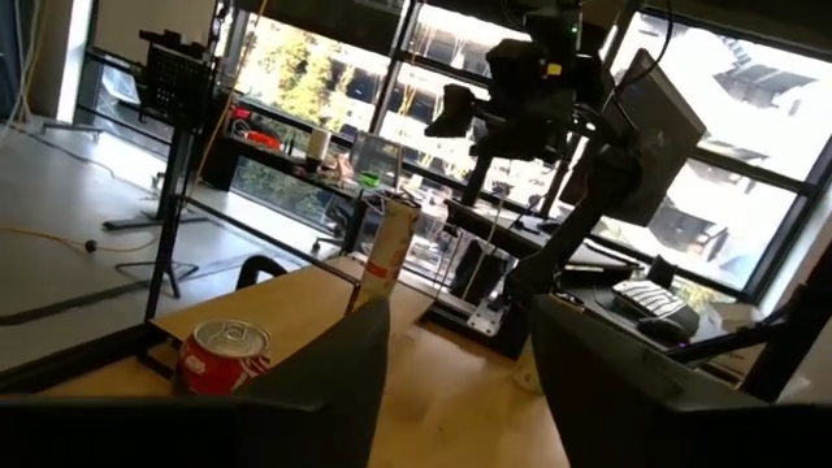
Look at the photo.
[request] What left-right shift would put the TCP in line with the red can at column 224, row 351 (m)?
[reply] 0.146 m left
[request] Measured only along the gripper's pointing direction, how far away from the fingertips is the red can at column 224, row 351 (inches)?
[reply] 5.9 in
